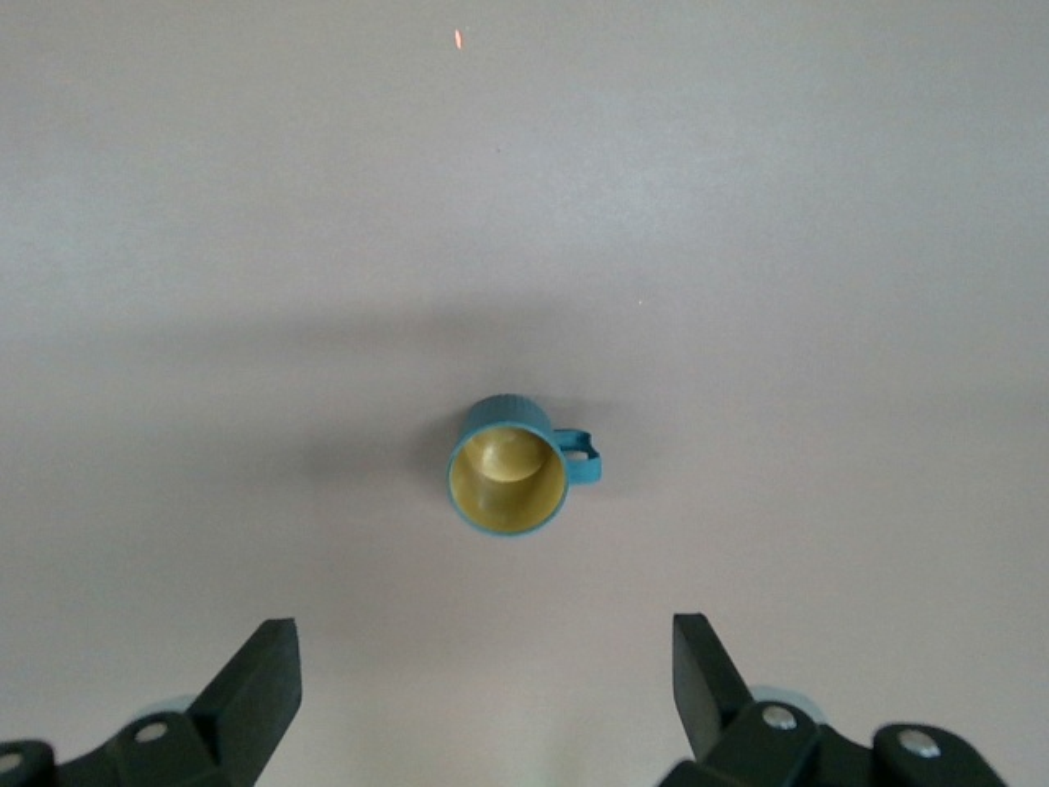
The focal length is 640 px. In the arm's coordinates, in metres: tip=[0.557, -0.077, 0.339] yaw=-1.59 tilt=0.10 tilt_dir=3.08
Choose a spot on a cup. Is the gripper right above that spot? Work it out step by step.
Cup: pixel (515, 466)
Going straight down, the gripper lands at: (512, 377)
Error right in the image ≈ 0.001 m
Error up in the image ≈ -0.071 m
Image right, in the arm's axes = (cos(yaw), sin(yaw)) = (cos(-1.59), sin(-1.59)) = (-0.019, -1.000)
Image up, in the arm's axes = (-sin(yaw), cos(yaw)) = (1.000, -0.019)
Move = error right · image right + error up · image up = 0.001 · (-0.019, -1.000) + (-0.071) · (1.000, -0.019) = (-0.071, 0.000) m
Target = tip + move = (0.557, -0.077) + (-0.071, 0.000) = (0.486, -0.077) m
Distance to move = √((-0.071)² + 0.000²) = 0.071 m
Lined up (within 0.02 m)? 0.071 ≥ 0.02, so no
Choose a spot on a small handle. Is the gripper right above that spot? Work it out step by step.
Small handle: pixel (584, 471)
Going straight down, the gripper lands at: (512, 377)
Error right in the image ≈ 0.053 m
Error up in the image ≈ -0.061 m
Image right, in the arm's axes = (cos(yaw), sin(yaw)) = (cos(-1.59), sin(-1.59)) = (-0.019, -1.000)
Image up, in the arm's axes = (-sin(yaw), cos(yaw)) = (1.000, -0.019)
Move = error right · image right + error up · image up = 0.053 · (-0.019, -1.000) + (-0.061) · (1.000, -0.019) = (-0.062, -0.052) m
Target = tip + move = (0.557, -0.077) + (-0.062, -0.052) = (0.495, -0.129) m
Distance to move = √((-0.062)² + (-0.052)²) = 0.081 m
Lined up (within 0.02 m)? 0.081 ≥ 0.02, so no
